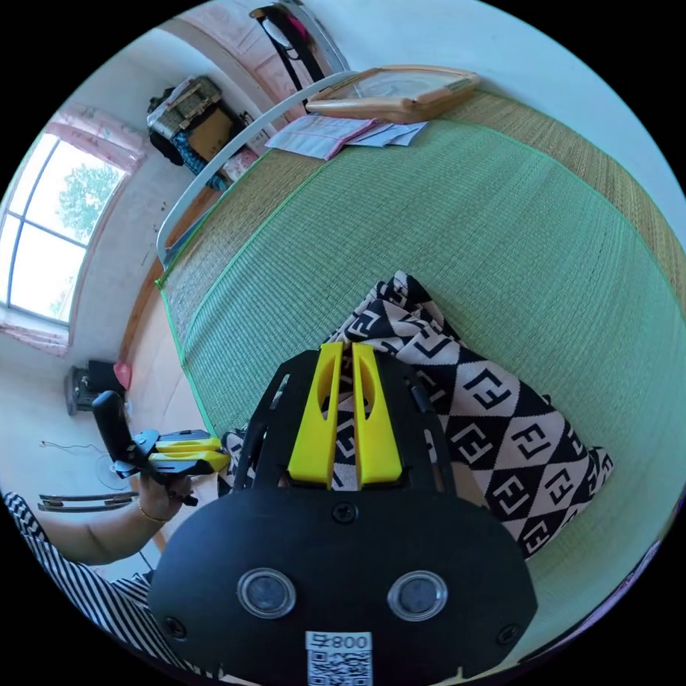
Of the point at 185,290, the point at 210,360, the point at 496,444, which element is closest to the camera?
the point at 496,444

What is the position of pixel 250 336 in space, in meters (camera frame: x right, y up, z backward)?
(-0.163, 0.013, -0.349)

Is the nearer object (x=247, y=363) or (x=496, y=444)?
(x=496, y=444)

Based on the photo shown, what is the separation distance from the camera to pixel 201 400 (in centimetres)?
36.7

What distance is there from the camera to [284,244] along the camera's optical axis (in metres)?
0.366

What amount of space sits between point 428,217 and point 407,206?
42mm

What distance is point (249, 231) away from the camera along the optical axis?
42.2cm

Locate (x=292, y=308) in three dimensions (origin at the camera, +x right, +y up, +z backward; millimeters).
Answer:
(-81, 55, -326)

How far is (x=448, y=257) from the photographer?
0.249 meters

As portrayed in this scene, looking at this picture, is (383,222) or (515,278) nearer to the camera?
(515,278)

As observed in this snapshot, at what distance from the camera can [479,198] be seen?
0.791 ft

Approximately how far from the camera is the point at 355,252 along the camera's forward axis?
11.96 inches

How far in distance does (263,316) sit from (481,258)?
1.136ft

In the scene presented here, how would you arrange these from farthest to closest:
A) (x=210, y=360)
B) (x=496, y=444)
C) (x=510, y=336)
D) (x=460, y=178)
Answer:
(x=210, y=360)
(x=460, y=178)
(x=510, y=336)
(x=496, y=444)

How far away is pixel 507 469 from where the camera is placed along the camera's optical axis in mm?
151

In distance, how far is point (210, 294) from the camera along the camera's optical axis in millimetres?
425

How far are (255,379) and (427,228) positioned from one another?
1.165 feet

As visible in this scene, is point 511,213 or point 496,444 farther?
point 511,213

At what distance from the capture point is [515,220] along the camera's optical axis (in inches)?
8.43

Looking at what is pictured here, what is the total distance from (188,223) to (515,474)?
3601 millimetres

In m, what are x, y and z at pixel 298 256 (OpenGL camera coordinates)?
(-0.078, 0.151, -0.345)

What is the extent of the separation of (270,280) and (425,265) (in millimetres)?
261

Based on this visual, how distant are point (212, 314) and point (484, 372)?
1.597 feet
